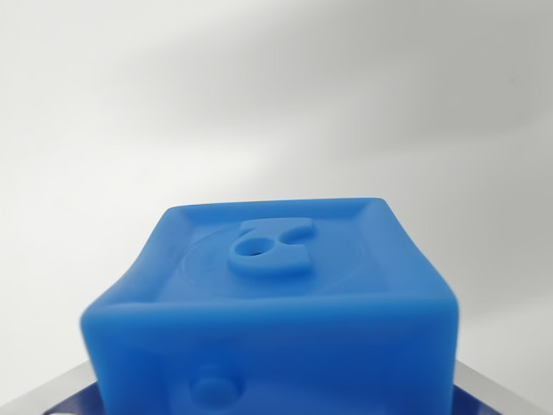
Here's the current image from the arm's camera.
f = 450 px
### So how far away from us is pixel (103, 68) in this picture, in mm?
238 mm

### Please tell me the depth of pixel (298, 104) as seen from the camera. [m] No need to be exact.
0.24 m

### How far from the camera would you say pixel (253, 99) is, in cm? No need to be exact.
24 cm

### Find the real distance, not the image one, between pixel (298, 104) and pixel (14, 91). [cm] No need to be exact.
15 cm

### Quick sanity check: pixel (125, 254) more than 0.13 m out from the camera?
yes

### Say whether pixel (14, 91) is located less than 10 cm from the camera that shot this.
no

